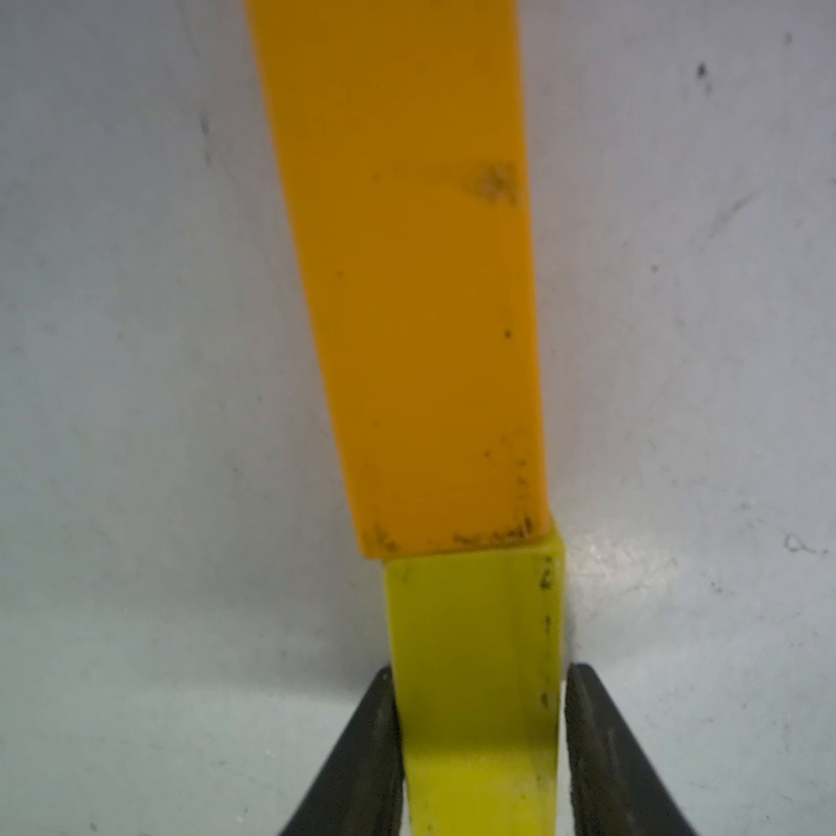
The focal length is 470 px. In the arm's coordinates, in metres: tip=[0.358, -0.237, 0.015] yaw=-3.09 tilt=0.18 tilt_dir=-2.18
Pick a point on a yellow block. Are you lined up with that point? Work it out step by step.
Yellow block: pixel (473, 605)
Going straight down, the gripper lands at: (476, 686)
Gap right in the picture ≈ -0.002 m
Gap up in the picture ≈ 0.030 m
Picture right, in the arm's axes = (cos(yaw), sin(yaw)) = (cos(-3.09), sin(-3.09)) = (-0.999, -0.052)
Picture up, in the arm's axes = (-sin(yaw), cos(yaw)) = (0.052, -0.999)
Move = gap right × picture right + gap up × picture up = -0.002 × (-0.999, -0.052) + 0.030 × (0.052, -0.999) = (0.004, -0.030) m
Target = tip + move = (0.358, -0.237) + (0.004, -0.030) = (0.362, -0.267) m
Distance to move = √(0.004² + (-0.030)²) = 0.030 m
Lined up (within 0.02 m)? 0.030 ≥ 0.02, so no
